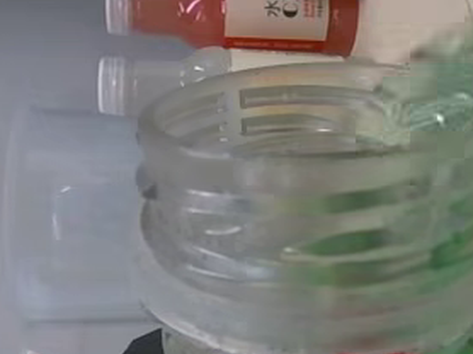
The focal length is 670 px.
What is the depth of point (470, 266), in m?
0.061
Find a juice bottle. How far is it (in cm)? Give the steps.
Position in the image: (230, 11)
Opposite edges: (106, 2), (357, 17)
Size in pixels = sqrt((357 - 106)^2 + (17 - 2)^2) = 251 px
True size: about 19.3 cm
Depth = focal length * true size / size in pixels = 670 * 19.3 / 251 = 51.5 cm
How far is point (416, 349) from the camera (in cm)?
6.0
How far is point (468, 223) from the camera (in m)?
0.061
